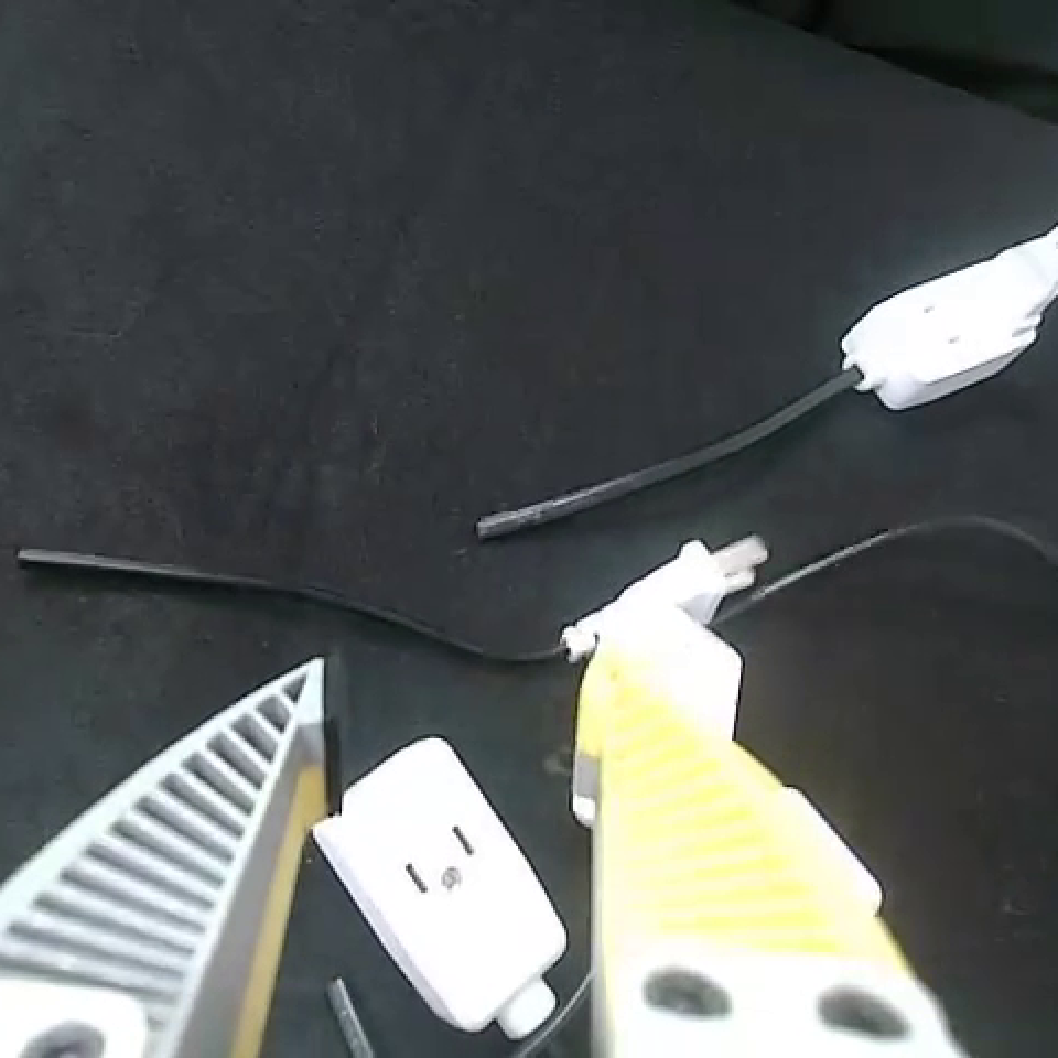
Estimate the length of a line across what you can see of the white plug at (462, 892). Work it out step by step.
True span ≈ 3.1 cm
Endpoints: (383, 945), (521, 853)
Span in pixels = sqrt((521 - 383)^2 + (945 - 853)^2) = 166 px
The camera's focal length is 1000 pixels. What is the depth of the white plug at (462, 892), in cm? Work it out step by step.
Depth = focal length * true span / span in pixels = 1000 * 3.1 / 166 = 18.7 cm
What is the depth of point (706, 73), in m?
0.347
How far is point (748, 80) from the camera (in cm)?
35.0
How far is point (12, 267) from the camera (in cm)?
25.8
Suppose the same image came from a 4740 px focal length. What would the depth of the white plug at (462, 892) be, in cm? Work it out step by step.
Depth = focal length * true span / span in pixels = 4740 * 3.1 / 166 = 88.5 cm
